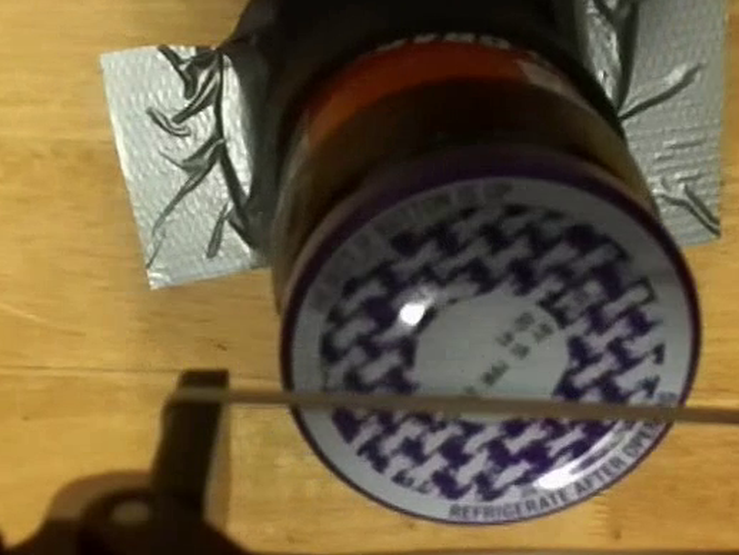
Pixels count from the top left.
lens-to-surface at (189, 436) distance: 5.2 inches.
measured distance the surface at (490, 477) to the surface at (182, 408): 2.4 inches.
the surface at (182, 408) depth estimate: 5.6 inches.
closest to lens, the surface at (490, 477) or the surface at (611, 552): The surface at (490, 477).
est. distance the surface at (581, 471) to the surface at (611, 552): 7.9 inches.
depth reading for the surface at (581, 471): 7.1 inches.
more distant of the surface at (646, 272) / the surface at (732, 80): The surface at (732, 80).
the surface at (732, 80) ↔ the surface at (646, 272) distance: 5.9 inches.
